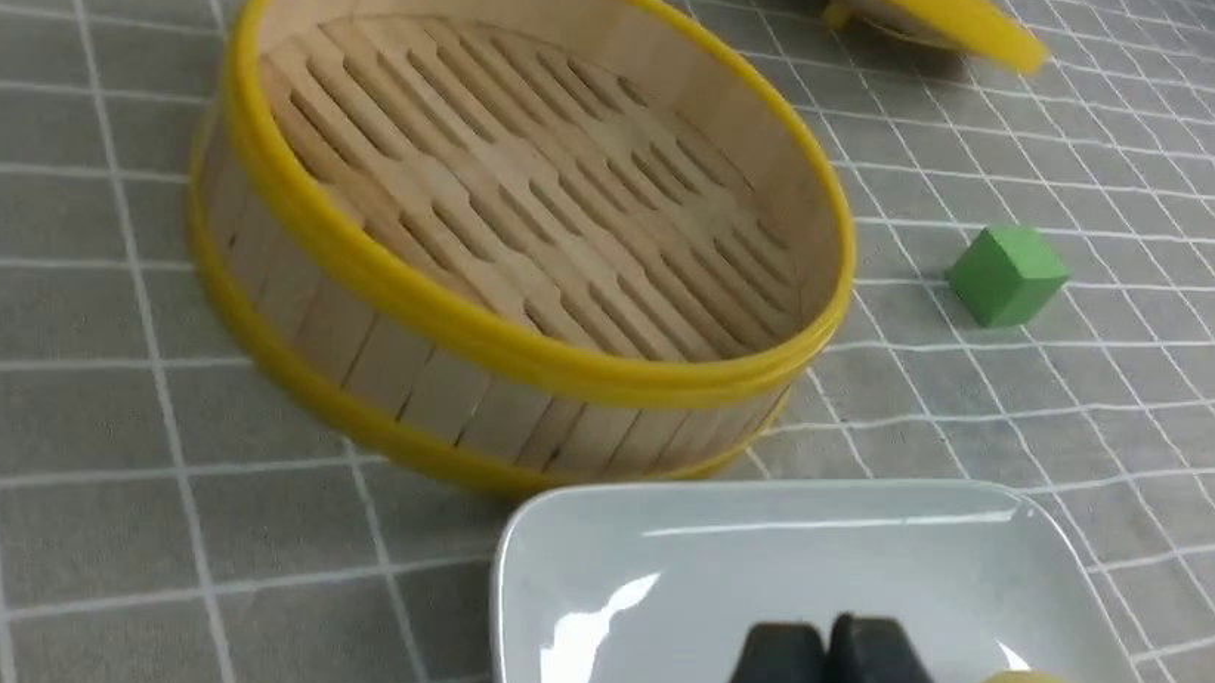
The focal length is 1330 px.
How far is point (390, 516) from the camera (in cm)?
39.9
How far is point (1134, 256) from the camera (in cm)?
74.5
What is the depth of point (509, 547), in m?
0.379
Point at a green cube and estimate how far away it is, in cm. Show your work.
Location: (1007, 272)
Opposite edges: (970, 311), (1043, 238)
Size in pixels = sqrt((1043 - 970)^2 + (311 - 238)^2) = 103 px
True size: about 4.7 cm
Depth = focal length * true size / size in pixels = 1330 * 4.7 / 103 = 60.7 cm
